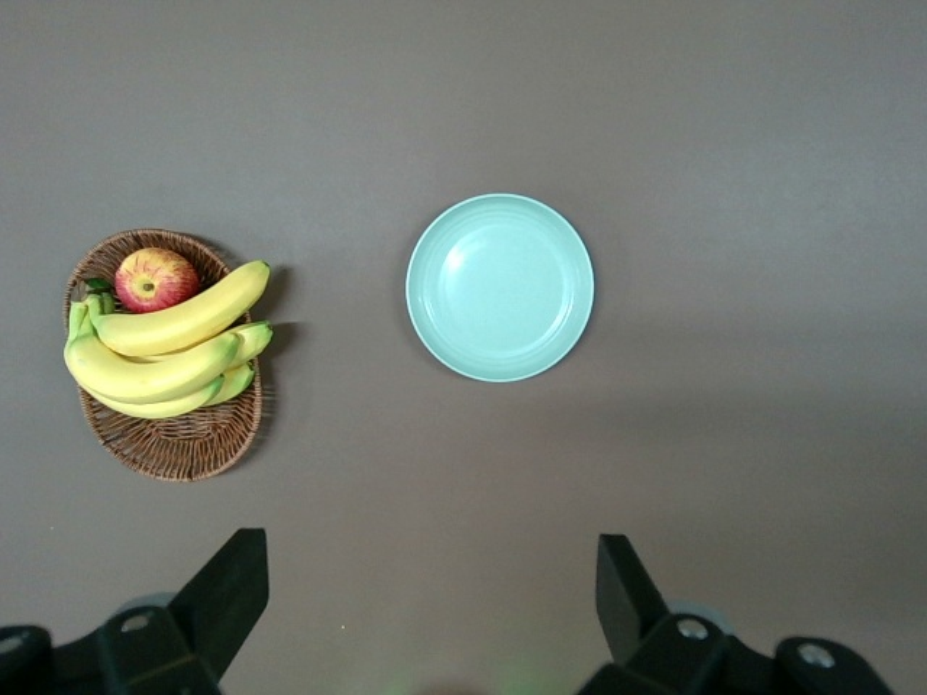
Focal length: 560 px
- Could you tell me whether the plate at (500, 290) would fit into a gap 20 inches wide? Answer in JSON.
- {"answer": true}
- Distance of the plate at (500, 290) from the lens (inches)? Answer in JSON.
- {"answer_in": 24.2}
